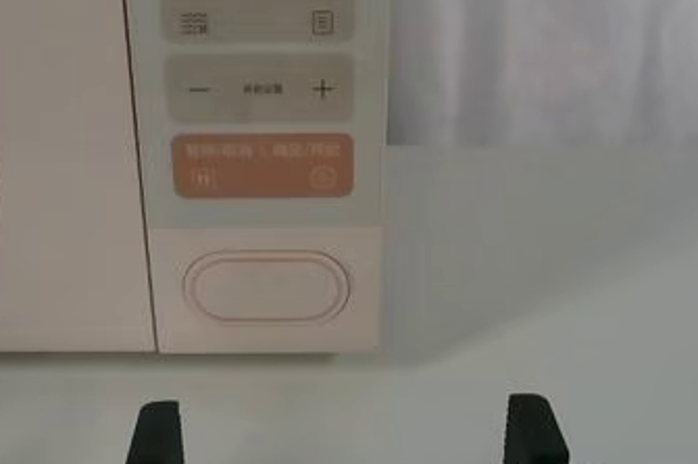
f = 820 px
<question>Along whichever side is longest, how long is the large cream button seen at (267, 286)? No need to be exact.</question>
<answer>6 cm</answer>
<question>Need depth of the large cream button seen at (267, 286) from the camera. No need to be exact.</question>
<answer>29 cm</answer>
